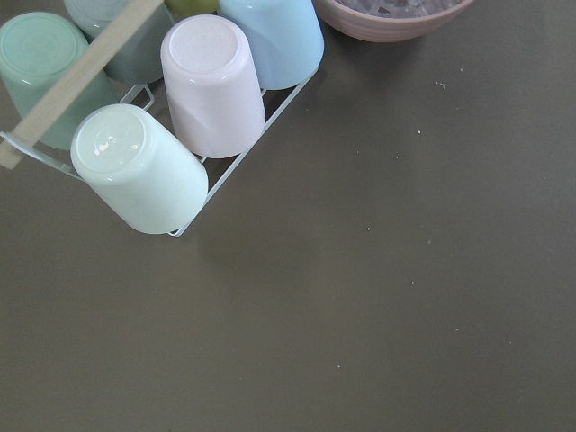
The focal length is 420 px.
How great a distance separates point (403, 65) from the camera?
429mm

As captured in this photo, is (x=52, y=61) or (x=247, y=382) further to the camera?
(x=247, y=382)

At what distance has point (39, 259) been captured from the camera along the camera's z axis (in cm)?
40.9

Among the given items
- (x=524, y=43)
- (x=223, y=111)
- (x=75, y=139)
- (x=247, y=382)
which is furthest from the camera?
(x=524, y=43)

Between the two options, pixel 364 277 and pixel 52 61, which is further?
pixel 364 277

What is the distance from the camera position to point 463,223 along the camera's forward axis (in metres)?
0.41

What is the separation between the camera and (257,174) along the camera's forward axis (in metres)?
0.42

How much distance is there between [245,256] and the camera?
1.338 ft

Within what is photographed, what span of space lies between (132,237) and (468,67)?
1.245 feet

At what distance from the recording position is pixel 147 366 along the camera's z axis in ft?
1.30

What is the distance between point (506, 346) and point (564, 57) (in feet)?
0.98

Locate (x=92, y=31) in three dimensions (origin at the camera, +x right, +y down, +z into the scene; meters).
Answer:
(-0.131, -0.125, 0.278)

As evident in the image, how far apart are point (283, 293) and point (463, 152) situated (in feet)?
0.75

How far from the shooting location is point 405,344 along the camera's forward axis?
396 mm

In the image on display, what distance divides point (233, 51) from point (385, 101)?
208 millimetres

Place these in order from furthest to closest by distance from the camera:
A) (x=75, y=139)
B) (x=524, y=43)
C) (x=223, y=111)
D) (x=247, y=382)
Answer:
1. (x=524, y=43)
2. (x=247, y=382)
3. (x=223, y=111)
4. (x=75, y=139)

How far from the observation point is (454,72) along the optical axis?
1.403 ft

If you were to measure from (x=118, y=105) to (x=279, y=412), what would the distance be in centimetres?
29.9

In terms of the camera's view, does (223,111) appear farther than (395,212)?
No

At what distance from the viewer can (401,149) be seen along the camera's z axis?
16.48 inches

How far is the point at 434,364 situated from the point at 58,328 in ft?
1.18

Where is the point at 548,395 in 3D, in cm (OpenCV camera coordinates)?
(24.3, 16.6, 38.9)

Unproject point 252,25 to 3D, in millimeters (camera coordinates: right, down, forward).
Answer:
(-24, -129, 280)
